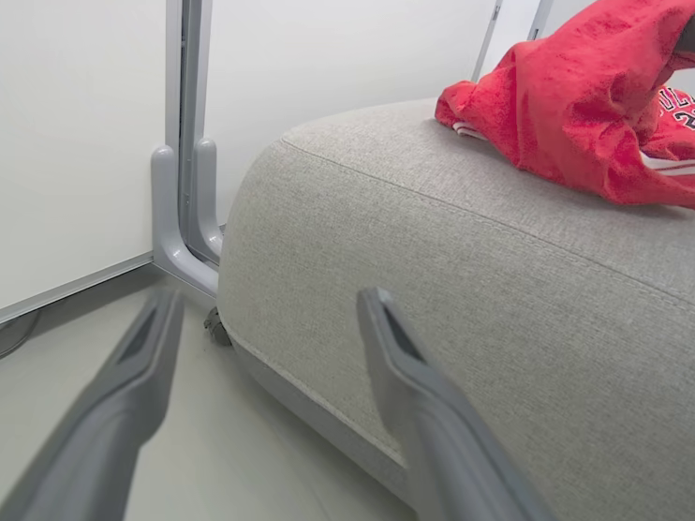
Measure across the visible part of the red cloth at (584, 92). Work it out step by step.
Actual span ~ 12.8 cm
Edge pixels: (577, 189), (591, 5)
Apparent span = sqrt((591 - 577)**2 + (189 - 5)**2) = 185 px
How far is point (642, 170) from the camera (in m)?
0.28
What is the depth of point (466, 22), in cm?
122.0
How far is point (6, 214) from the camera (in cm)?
51.1
